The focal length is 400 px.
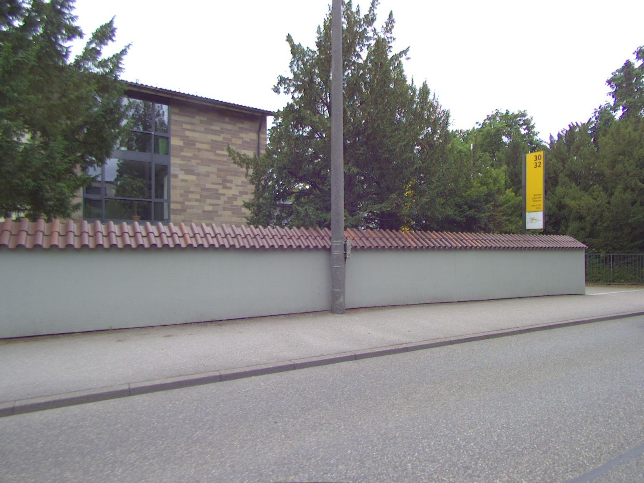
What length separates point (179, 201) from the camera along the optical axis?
61.5 ft

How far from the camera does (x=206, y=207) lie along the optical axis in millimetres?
19521

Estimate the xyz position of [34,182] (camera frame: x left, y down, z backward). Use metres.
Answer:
(5.58, -1.10, -7.63)

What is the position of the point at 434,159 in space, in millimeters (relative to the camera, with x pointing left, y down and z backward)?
(-3716, -2612, -13181)

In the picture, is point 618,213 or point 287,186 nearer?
point 287,186

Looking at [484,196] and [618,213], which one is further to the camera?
[618,213]

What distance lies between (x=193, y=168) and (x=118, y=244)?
1298 cm

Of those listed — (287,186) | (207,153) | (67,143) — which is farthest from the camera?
(207,153)

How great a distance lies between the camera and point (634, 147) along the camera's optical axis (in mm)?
20330

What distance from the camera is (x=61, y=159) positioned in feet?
26.4

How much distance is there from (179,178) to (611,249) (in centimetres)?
2260

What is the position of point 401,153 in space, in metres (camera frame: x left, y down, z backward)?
(-2.18, -2.30, -10.91)

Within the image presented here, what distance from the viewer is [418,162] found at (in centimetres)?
1347

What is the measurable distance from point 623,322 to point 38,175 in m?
12.7

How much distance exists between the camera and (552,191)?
2444 centimetres

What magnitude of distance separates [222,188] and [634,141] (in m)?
21.3

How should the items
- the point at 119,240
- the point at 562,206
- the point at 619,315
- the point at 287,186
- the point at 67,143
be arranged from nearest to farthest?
1. the point at 119,240
2. the point at 67,143
3. the point at 619,315
4. the point at 287,186
5. the point at 562,206

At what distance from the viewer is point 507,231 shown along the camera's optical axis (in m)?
15.2

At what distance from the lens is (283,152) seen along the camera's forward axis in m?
10.8

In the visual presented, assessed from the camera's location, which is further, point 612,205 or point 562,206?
point 562,206

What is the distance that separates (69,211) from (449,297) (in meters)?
9.87

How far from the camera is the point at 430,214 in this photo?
40.1 feet

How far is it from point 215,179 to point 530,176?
13.9 meters
